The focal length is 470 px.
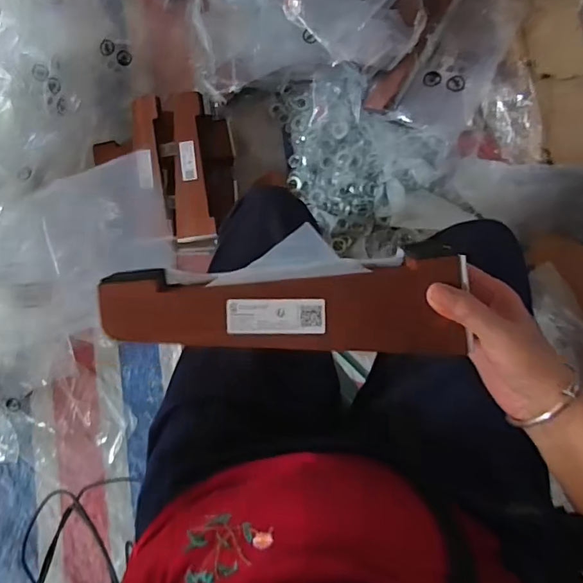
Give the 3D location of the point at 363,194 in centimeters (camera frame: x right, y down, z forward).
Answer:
(13.8, -20.6, 100.3)

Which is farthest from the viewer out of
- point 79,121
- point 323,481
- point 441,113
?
point 441,113

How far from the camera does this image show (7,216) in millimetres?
824

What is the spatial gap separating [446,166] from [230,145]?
17.11 inches

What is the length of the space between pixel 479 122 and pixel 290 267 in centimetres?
73.5

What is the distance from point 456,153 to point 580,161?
0.206 m

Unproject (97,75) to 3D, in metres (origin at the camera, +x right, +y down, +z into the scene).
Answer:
(-0.408, -0.459, 0.893)

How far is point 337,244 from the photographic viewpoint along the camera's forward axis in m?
1.023

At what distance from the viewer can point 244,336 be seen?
406 mm

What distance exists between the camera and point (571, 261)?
0.950 m

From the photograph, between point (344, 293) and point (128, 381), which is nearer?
point (344, 293)

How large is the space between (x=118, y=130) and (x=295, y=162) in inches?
15.72

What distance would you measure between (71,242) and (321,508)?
71.6cm

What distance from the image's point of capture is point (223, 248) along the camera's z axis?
1.865 feet

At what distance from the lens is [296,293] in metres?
0.411

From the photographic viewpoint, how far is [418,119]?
0.960 meters

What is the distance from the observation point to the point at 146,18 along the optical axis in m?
0.952

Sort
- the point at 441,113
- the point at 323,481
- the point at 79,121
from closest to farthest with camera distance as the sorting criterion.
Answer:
the point at 323,481, the point at 79,121, the point at 441,113

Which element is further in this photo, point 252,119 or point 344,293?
point 252,119

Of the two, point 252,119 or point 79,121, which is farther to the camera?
point 252,119

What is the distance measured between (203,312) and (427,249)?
0.197 meters

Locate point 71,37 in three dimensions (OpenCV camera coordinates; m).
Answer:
(-0.442, -0.516, 0.835)

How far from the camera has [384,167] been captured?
1007mm
